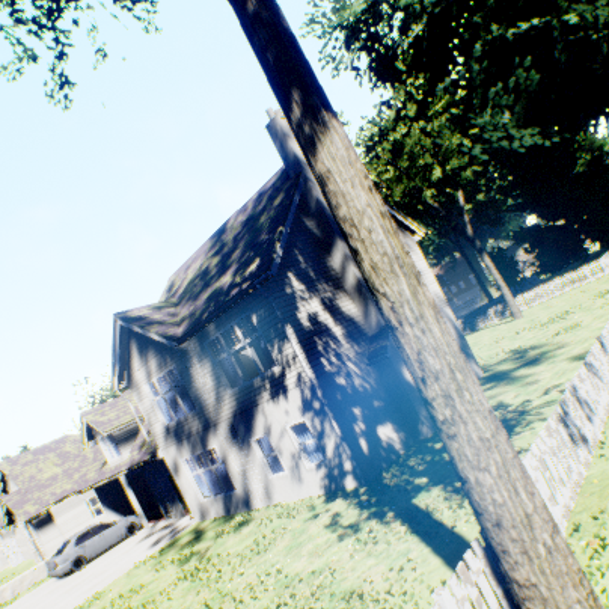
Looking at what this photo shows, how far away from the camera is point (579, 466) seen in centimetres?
820

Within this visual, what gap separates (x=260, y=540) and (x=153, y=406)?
29.0 feet

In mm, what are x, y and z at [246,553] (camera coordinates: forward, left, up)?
(12779, 1651, -7057)

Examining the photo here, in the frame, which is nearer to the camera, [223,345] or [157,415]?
[223,345]

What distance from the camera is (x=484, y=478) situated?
15.6 ft

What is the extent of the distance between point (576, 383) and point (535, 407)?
13.3 feet

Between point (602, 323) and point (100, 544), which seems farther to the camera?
point (100, 544)

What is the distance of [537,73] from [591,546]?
3545 cm

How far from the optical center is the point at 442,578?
7.21 m

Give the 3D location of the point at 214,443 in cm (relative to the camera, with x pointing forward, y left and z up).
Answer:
(1804, 349, -546)

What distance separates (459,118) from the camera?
120ft

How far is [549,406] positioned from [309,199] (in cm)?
1014

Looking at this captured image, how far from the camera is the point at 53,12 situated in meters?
10.1

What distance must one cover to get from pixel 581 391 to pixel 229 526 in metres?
12.4

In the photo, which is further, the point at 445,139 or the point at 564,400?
the point at 445,139

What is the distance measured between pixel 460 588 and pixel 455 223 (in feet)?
114

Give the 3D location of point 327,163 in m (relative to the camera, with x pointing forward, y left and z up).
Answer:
(5.44, -0.24, 1.48)

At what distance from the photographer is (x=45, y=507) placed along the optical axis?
30.7 meters

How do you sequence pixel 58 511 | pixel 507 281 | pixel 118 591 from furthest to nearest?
pixel 507 281
pixel 58 511
pixel 118 591

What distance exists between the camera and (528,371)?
18176 mm

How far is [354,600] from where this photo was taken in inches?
303

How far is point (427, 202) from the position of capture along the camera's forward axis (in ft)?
123

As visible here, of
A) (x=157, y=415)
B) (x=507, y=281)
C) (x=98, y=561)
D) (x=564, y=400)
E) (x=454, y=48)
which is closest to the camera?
(x=564, y=400)
